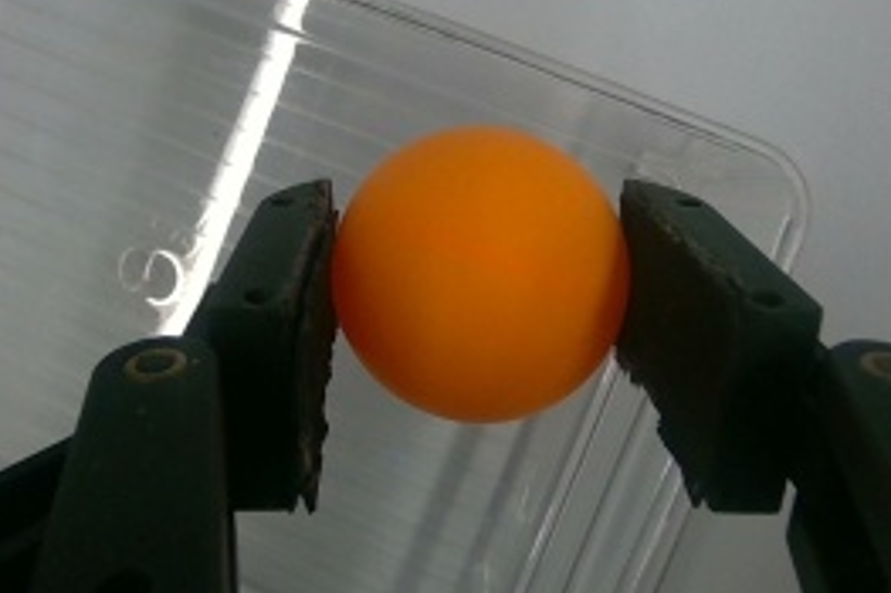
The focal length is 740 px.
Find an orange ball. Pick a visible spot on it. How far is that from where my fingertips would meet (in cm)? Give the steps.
Where the fingertips would meet: at (476, 242), depth ≈ 11.4 cm
Orange ball: at (479, 252), depth ≈ 7.8 cm
Forward = object depth − fingertip depth = 7.8 − 11.4 = -3.6 cm
Right of the fingertips ≈ -0.3 cm
Down from the fingertips ≈ -0.1 cm
Distance = √(forward² + right² + down²) = √((-3.6)² + (-0.3)² + (-0.1)²) = 3.6 cm
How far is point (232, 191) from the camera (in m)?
0.207
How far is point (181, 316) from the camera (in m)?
0.210
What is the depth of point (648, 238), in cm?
8.2
